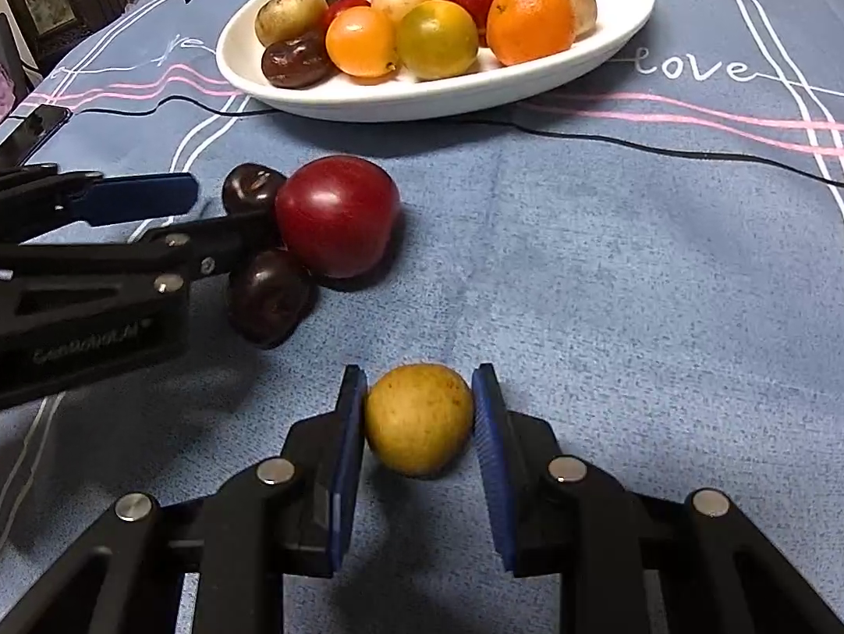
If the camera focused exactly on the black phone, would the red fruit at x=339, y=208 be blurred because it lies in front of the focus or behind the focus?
In front of the focus.
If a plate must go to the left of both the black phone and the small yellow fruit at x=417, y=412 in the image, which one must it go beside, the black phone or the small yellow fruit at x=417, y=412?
The black phone.
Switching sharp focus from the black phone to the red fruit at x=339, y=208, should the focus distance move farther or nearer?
Nearer.
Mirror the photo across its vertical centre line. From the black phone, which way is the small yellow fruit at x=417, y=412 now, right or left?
Left.
